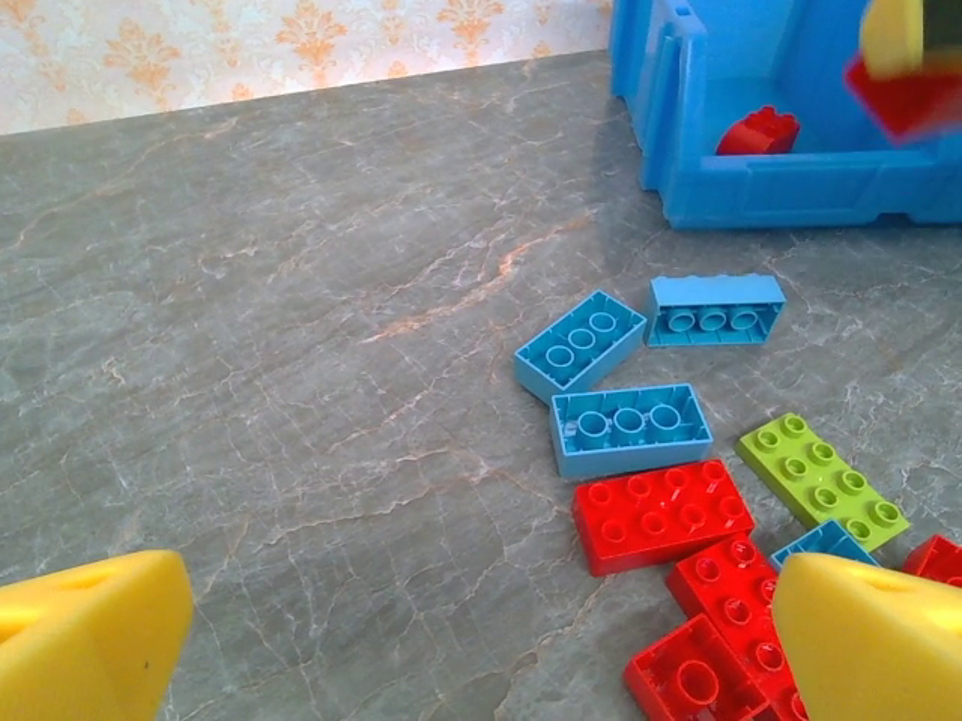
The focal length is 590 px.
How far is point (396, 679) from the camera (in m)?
0.213
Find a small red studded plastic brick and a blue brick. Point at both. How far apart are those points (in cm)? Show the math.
Small red studded plastic brick: at (642, 518), depth ≈ 22.5 cm
Blue brick: at (579, 349), depth ≈ 28.3 cm
Offset across the image ≈ 6.8 cm
Depth offset = 28.3 − 22.5 = 5.8 cm
Straight-line distance = √(offset across the image² + depth offset²) = √(6.8² + 5.8²) = 8.9 cm
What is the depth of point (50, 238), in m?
0.392
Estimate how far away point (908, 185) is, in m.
0.329
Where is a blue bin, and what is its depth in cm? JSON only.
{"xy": [696, 63], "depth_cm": 30.4}
